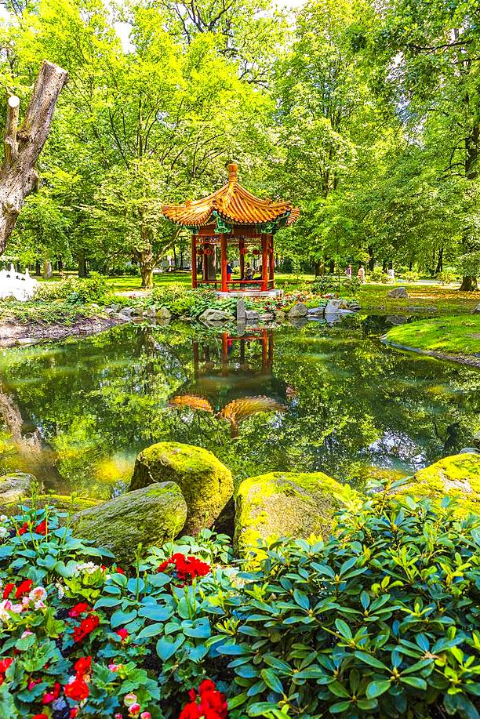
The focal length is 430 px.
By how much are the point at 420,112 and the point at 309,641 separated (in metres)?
16.1

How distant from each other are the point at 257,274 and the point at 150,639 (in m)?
29.8

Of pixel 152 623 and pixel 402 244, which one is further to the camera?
pixel 402 244

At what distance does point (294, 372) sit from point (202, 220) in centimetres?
1098

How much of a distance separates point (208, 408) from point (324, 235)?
16861mm

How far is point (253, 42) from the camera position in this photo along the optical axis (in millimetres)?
26597

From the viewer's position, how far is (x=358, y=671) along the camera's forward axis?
1171mm

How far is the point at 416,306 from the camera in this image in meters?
16.7

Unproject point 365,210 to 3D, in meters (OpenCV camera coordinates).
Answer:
(5.29, -6.27, 18.41)

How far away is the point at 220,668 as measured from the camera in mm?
1576

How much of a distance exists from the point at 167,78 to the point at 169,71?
41 cm

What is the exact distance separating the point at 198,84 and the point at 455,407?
19360 mm

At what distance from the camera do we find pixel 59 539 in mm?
2156

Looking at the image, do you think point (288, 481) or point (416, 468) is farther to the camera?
point (416, 468)

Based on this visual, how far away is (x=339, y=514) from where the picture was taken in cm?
188

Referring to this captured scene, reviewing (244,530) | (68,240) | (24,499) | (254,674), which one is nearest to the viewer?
(254,674)

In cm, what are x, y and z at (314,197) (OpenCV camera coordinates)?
(402, -873, 2348)

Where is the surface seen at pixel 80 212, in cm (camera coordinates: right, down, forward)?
(-858, -791, 2319)

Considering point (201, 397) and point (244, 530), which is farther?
point (201, 397)

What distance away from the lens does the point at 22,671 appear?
136 centimetres

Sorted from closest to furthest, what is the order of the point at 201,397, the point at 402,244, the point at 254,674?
the point at 254,674 → the point at 201,397 → the point at 402,244

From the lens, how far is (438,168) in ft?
57.7

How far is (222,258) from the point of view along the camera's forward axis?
17.9 m
